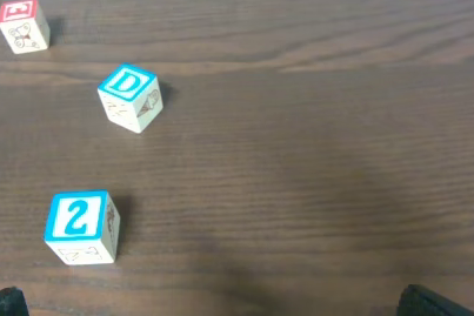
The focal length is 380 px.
1. To put the cube near column 24, row 25 at the block near column 81, row 237, which way in the frame must it move? Answer with up or down.
down
2. Is the width of the cube near column 24, row 25 under 2 centimeters?
no
3. To end up at the block near column 81, row 237, does the cube near column 24, row 25 have to move farther from the camera or closer to it?
closer
